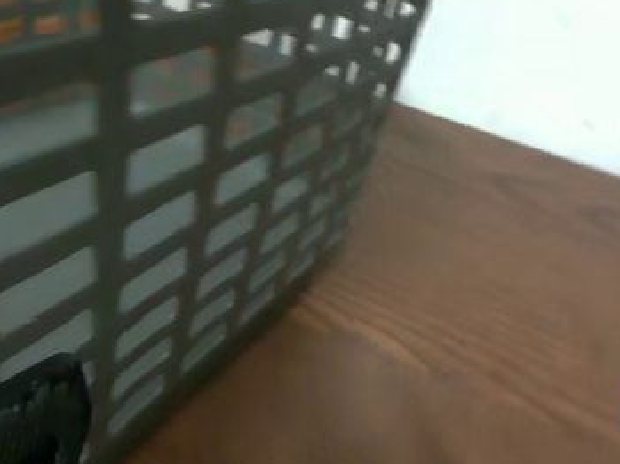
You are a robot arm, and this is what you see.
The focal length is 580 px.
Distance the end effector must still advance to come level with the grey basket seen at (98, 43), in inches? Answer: ~1.7 in
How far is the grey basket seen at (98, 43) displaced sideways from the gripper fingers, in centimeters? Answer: left 5.0 cm
